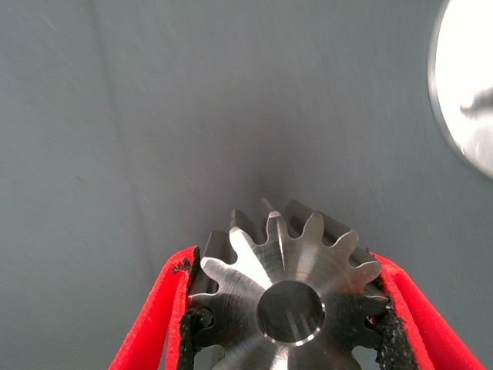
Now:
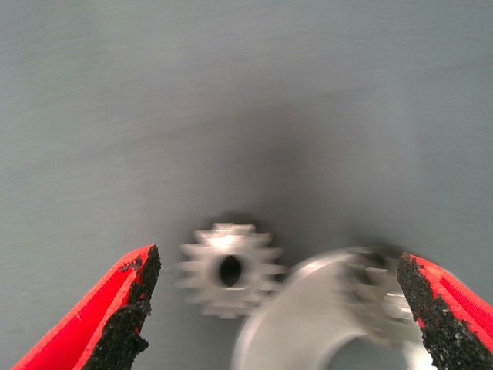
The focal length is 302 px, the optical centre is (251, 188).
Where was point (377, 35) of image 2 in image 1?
out of view
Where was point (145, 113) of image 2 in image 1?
out of view
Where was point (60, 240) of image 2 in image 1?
out of view
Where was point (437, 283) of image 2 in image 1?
on the gripper
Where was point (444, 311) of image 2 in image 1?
on the gripper
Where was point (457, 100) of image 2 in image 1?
out of view
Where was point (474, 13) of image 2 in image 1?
out of view
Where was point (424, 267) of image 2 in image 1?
on the gripper
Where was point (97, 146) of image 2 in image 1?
out of view
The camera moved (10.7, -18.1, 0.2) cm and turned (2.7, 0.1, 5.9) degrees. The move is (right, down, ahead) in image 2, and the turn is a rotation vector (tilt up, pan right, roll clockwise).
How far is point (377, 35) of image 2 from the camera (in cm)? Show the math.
Match in image 1: out of view, so can't triangulate
Depth ≈ 15.0 cm
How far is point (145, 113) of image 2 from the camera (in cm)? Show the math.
Match in image 1: out of view, so can't triangulate
Depth ≈ 14.7 cm
